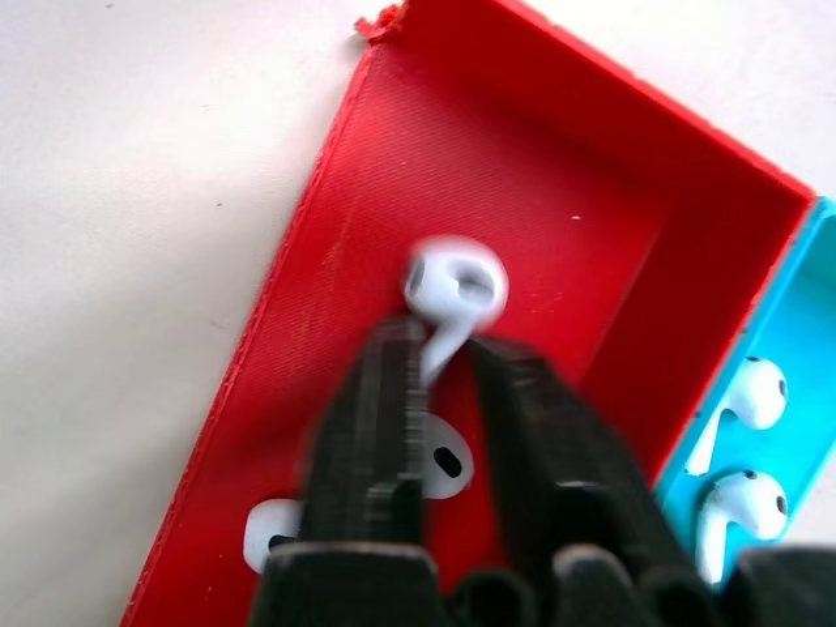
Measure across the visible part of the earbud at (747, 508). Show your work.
Physical span ~ 2.5 cm
Endpoints: (697, 547), (779, 485)
Span in the image = sqrt((779 - 697)**2 + (547 - 485)**2) = 103 px
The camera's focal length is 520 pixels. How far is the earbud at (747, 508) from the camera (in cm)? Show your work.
Distance = focal length * physical span / span in the image = 520 * 2.5 / 103 = 12.6 cm
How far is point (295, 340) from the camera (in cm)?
10.7
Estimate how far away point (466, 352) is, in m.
0.10
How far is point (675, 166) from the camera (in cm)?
9.9
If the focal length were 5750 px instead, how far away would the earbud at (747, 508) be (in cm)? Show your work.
Distance = focal length * physical span / span in the image = 5750 * 2.5 / 103 = 139.6 cm
